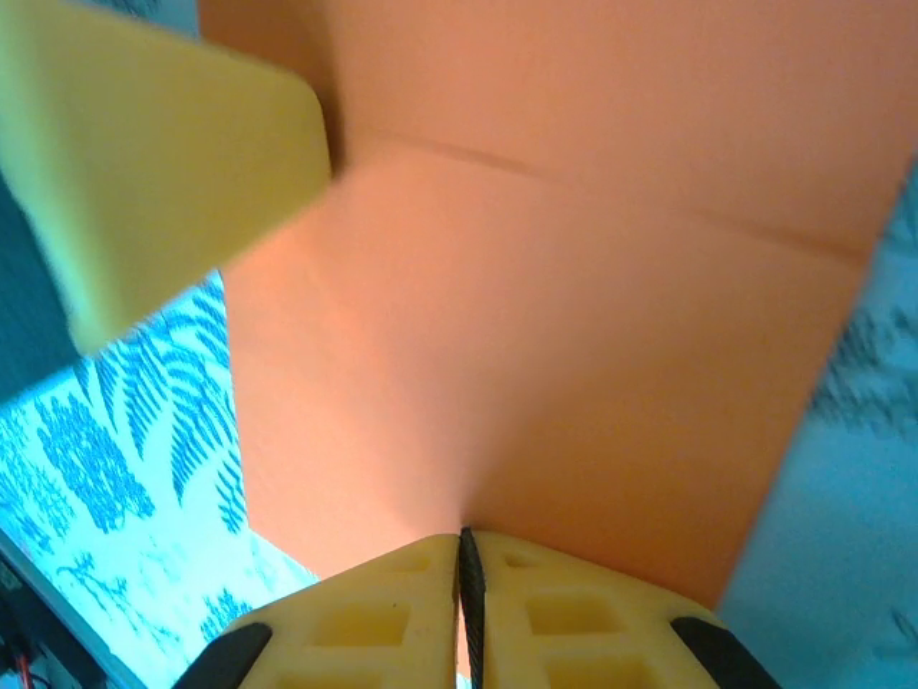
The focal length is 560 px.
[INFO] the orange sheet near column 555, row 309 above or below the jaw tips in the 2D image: above
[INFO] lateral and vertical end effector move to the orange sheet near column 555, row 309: right: 1.0 cm / up: 4.6 cm
